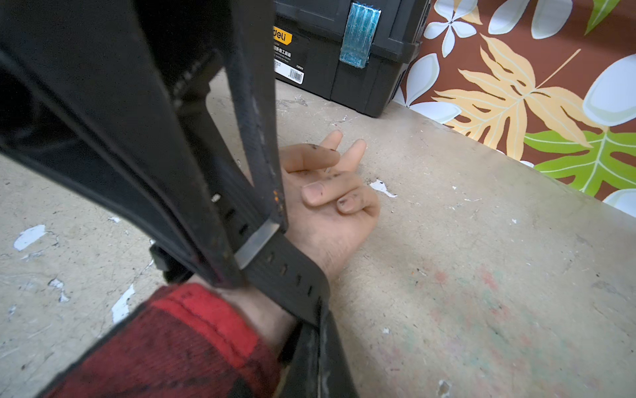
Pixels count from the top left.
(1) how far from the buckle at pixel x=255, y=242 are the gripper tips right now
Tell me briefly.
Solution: The distance from the fingertips to the buckle at pixel x=255, y=242 is 4.5 cm.
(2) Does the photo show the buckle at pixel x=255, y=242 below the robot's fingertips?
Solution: No.
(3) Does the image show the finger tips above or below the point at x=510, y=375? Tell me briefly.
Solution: The finger tips appear above the point at x=510, y=375 in the image.
